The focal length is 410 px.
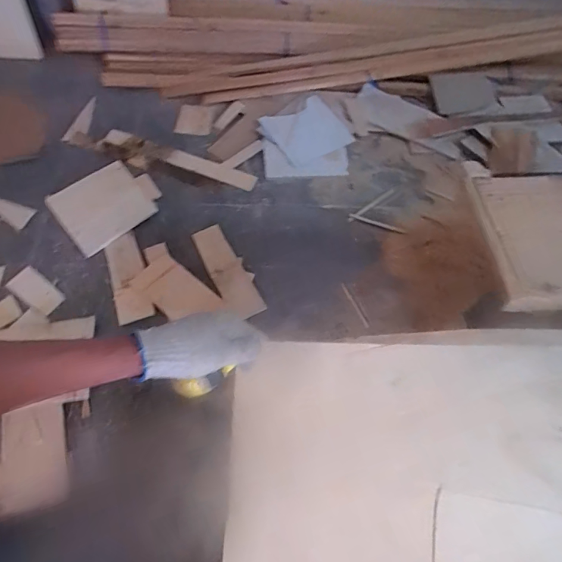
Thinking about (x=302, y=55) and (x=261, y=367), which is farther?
(x=302, y=55)

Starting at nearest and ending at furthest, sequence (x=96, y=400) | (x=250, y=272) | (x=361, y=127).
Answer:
(x=96, y=400), (x=250, y=272), (x=361, y=127)

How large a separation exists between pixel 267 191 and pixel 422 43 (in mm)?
1078

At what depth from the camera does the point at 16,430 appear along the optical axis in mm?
1287

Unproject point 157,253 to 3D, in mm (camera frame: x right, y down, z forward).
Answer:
(-480, -108, 1602)

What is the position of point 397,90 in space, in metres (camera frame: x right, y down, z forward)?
(0.591, -0.969, 2.096)

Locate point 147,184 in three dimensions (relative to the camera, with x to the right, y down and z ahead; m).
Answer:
(-0.571, -0.414, 1.763)

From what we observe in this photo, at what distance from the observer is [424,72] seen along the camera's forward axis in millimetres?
2028

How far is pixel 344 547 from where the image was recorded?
489 millimetres

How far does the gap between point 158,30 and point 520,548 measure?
8.383 ft

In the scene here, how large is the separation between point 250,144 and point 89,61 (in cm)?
108.6

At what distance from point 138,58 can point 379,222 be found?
159.9 centimetres

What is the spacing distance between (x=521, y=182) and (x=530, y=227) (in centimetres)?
10.0

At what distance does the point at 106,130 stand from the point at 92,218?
0.551 metres

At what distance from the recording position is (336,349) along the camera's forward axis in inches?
22.60

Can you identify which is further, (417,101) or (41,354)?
(417,101)

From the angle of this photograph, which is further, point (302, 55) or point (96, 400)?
point (302, 55)

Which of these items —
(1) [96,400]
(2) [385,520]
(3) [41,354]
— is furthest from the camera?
(1) [96,400]

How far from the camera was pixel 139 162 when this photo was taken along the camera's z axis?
1890mm

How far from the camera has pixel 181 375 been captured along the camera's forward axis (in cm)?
44.0

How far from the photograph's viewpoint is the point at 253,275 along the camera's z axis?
1.611 meters

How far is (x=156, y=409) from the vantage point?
1364mm

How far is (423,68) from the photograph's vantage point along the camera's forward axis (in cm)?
201.8
